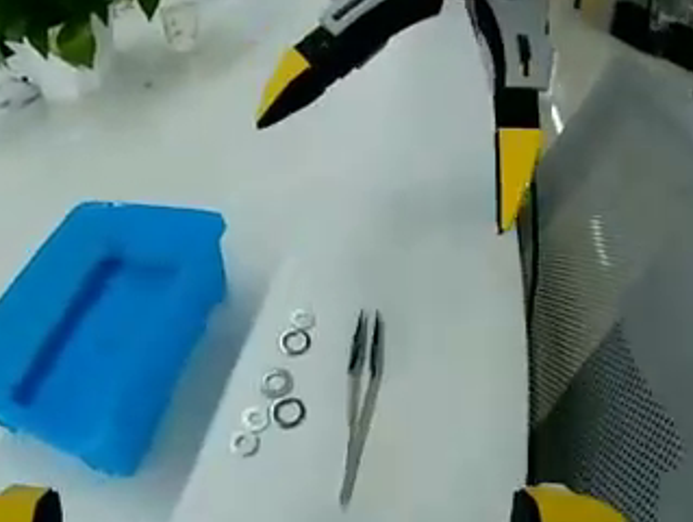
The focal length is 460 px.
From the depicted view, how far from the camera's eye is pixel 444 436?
0.23m

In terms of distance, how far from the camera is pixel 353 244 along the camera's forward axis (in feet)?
1.10

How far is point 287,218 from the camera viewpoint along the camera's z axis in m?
0.36

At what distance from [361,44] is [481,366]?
20.0 cm

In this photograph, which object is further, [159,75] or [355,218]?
[159,75]

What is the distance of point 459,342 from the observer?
10.74 inches

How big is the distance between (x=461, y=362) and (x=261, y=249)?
164 millimetres

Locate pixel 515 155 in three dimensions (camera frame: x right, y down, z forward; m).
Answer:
(0.085, -0.053, 0.214)

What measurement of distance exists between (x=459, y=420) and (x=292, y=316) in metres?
0.12

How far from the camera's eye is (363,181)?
1.308ft

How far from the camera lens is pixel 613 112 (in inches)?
11.85

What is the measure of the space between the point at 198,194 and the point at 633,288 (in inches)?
13.86

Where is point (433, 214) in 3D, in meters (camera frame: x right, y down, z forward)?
(0.071, -0.038, 0.365)

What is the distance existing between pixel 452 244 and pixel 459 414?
14.0cm

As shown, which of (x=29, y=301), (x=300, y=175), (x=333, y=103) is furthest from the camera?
(x=333, y=103)

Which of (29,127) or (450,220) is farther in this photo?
(29,127)

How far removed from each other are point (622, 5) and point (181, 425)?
5206mm

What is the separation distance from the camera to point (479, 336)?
278mm

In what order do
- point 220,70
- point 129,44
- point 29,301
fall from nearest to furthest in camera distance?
point 29,301 → point 220,70 → point 129,44

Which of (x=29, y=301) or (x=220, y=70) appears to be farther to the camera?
(x=220, y=70)

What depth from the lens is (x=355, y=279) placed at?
0.31 m

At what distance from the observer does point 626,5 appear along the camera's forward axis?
137.92 inches

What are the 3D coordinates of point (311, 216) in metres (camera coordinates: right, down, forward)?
(-0.027, -0.035, 0.362)
